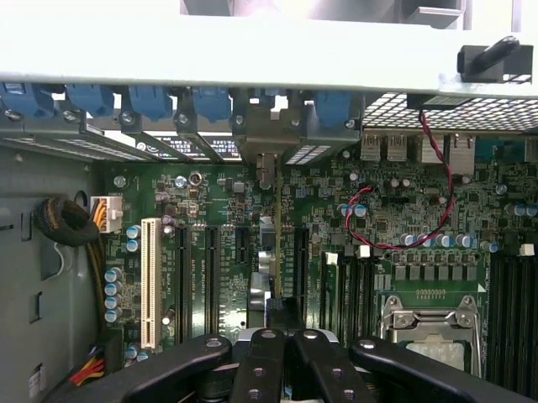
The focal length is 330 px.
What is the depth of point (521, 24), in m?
0.256
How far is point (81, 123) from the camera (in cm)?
12.0
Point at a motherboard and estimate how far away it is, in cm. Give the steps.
Pixel: (217, 228)
Edges: (106, 253), (490, 265)
Size in the image = √((490 - 106)² + (265 - 253)²) = 384 px
True size ≈ 27.3 cm
Distance = focal length × true size / size in the image = 330 × 27.3 / 384 = 23.5 cm
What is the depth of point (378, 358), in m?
0.096
